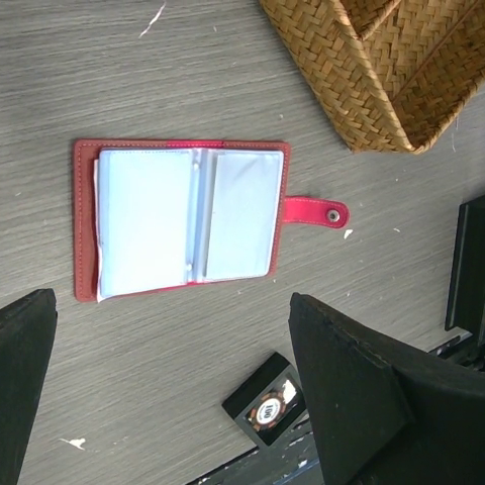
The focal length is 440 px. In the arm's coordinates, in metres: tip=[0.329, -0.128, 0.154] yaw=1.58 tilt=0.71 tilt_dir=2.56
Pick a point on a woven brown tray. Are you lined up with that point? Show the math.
Woven brown tray: pixel (397, 58)
Where the gripper would land if it went straight down: (74, 214)
Gap right in the image ≈ 0.262 m
Gap up in the image ≈ 0.102 m
Image right, in the arm's axes = (cos(yaw), sin(yaw)) = (cos(1.58), sin(1.58)) = (-0.009, 1.000)
Image up, in the arm's axes = (-sin(yaw), cos(yaw)) = (-1.000, -0.009)
Move = gap right · image right + gap up · image up = 0.262 · (-0.009, 1.000) + 0.102 · (-1.000, -0.009) = (-0.104, 0.261) m
New position = tip + move = (0.329, -0.128) + (-0.104, 0.261) = (0.225, 0.133) m
Length of the move = √((-0.104)² + 0.261²) = 0.281 m
Lined up (within 0.02 m)? 0.281 ≥ 0.02, so no
